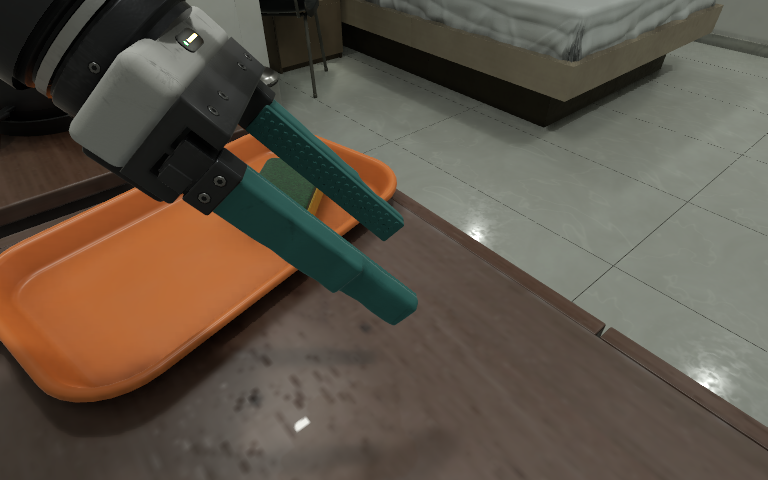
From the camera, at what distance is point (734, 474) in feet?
0.922

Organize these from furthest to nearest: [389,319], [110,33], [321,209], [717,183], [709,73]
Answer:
[709,73]
[717,183]
[321,209]
[389,319]
[110,33]

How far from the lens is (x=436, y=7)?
2.499 meters

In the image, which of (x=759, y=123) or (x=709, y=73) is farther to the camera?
(x=709, y=73)

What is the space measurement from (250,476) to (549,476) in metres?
0.184

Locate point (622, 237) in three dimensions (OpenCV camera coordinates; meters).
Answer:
(0.905, -0.009, 1.731)

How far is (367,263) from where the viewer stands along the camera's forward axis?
197mm

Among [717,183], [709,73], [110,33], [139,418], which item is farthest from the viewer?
[709,73]

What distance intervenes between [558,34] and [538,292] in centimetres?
200.6

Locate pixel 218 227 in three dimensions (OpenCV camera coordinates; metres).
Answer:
(-0.169, -0.013, 0.465)

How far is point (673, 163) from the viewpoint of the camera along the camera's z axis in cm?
214.3

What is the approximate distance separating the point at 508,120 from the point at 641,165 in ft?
2.315

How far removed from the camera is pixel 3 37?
137 mm

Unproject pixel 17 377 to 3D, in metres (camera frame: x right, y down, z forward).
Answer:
(-0.269, 0.101, 0.335)

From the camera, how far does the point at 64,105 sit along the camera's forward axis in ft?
0.520

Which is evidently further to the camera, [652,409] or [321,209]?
[321,209]

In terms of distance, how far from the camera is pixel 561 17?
78.93 inches

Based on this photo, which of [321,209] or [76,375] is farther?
[321,209]

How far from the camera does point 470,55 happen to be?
2.400 m

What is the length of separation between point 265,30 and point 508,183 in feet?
6.384

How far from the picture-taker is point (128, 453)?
292mm

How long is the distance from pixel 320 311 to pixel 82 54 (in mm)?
269

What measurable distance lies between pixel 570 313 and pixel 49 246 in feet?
1.544
